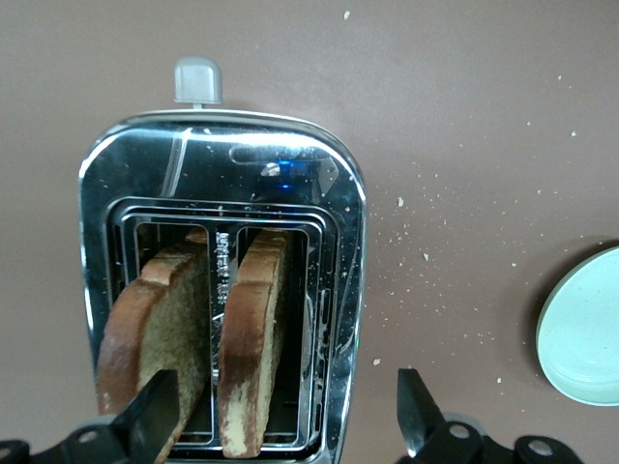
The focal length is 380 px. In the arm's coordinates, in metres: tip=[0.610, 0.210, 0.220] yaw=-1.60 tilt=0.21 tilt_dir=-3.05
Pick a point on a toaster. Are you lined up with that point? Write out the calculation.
Toaster: pixel (228, 173)
Going straight down, the gripper lands at: (292, 315)
Error right in the image: about -0.027 m
Error up in the image: about 0.084 m
Image right, in the arm's axes = (cos(yaw), sin(yaw)) = (cos(-1.60), sin(-1.60)) = (-0.029, -1.000)
Image up, in the arm's axes = (-sin(yaw), cos(yaw)) = (1.000, -0.029)
Move = error right * image right + error up * image up = -0.027 * (-0.029, -1.000) + 0.084 * (1.000, -0.029) = (0.085, 0.025) m
Goal = tip + move = (0.610, 0.210) + (0.085, 0.025) = (0.695, 0.235) m
Distance to move = sqrt(0.085^2 + 0.025^2) = 0.089 m
Lined up (within 0.02 m)? 0.089 >= 0.02, so no
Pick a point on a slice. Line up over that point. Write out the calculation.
Slice: pixel (252, 333)
Going straight down, the gripper lands at: (292, 315)
Error right in the image: about -0.015 m
Error up in the image: about 0.022 m (measured in the arm's xy plane; from this camera angle, the point appears below the landing spot)
Image right, in the arm's axes = (cos(yaw), sin(yaw)) = (cos(-1.60), sin(-1.60)) = (-0.029, -1.000)
Image up, in the arm's axes = (-sin(yaw), cos(yaw)) = (1.000, -0.029)
Move = error right * image right + error up * image up = -0.015 * (-0.029, -1.000) + 0.022 * (1.000, -0.029) = (0.022, 0.014) m
Goal = tip + move = (0.610, 0.210) + (0.022, 0.014) = (0.632, 0.224) m
Distance to move = sqrt(0.022^2 + 0.014^2) = 0.026 m
Lined up already (within 0.02 m)? 0.026 >= 0.02, so no
